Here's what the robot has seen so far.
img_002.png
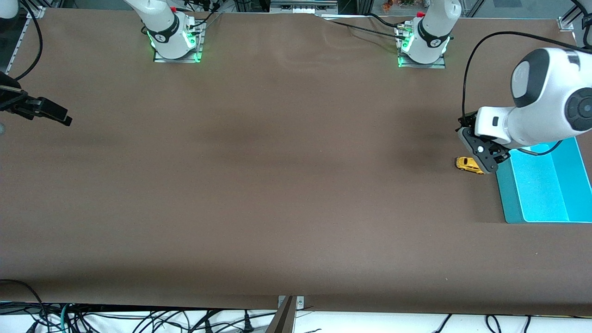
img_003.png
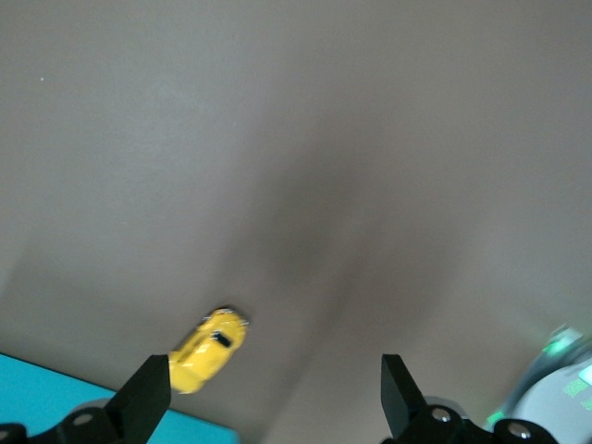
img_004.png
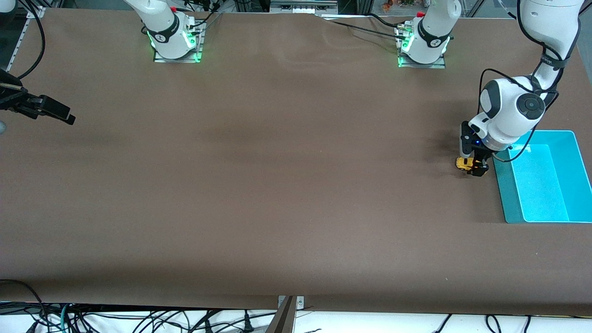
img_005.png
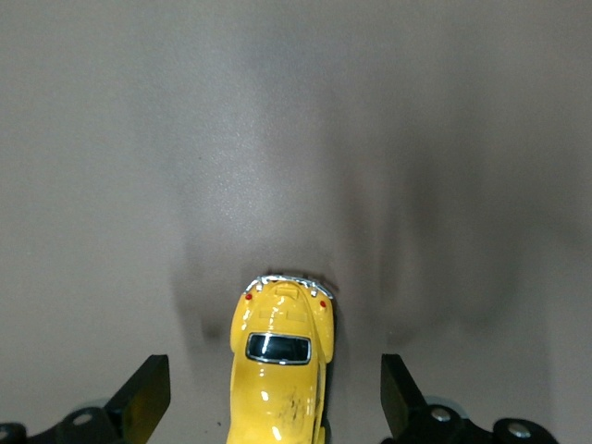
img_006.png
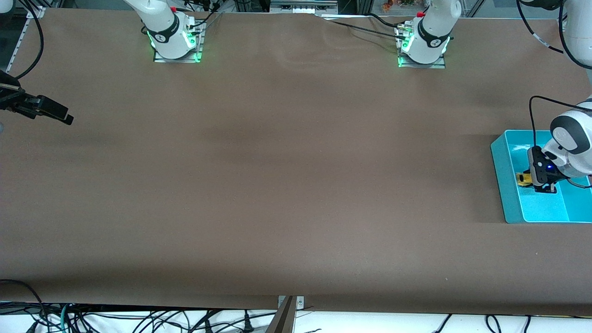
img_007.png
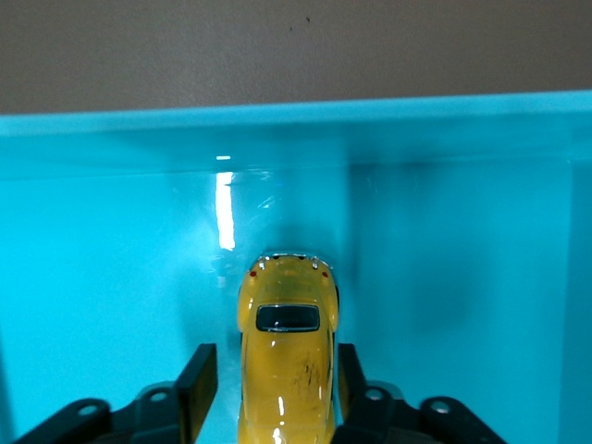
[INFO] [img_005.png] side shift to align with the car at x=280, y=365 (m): 0.003 to the right
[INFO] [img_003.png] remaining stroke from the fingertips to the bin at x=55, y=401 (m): 0.167
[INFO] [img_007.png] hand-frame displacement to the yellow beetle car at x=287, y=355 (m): 0.006 to the right, then 0.014 up, then 0.025 back
